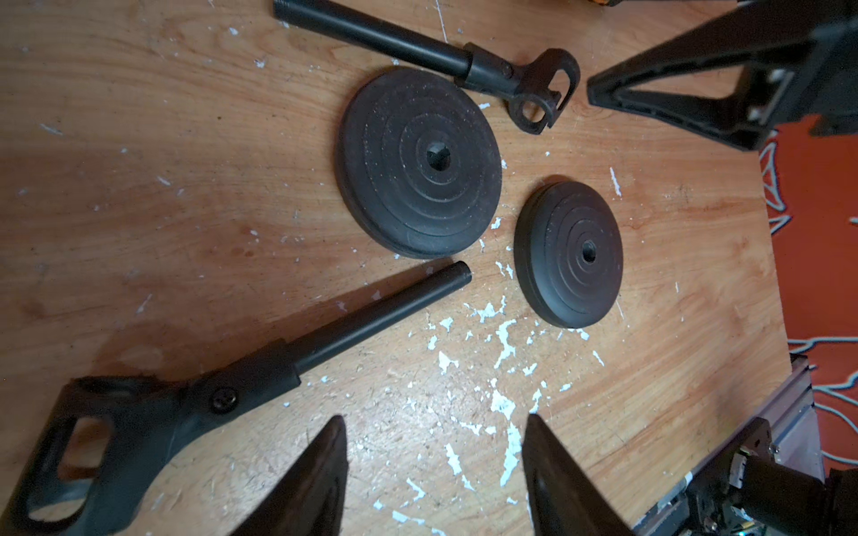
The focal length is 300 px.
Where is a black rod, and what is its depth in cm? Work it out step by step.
Position in the image: (346, 332)
Opposite edges: (300, 356), (467, 266)
Span in the image = √((467 - 300)² + (356 - 266)²) = 190 px
True span ≈ 10.6 cm
Distance from the camera = focal length × true span / span in the image = 300 × 10.6 / 190 = 16.7 cm
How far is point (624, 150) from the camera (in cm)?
30.6
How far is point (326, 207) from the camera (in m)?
0.172
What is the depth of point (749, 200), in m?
0.439
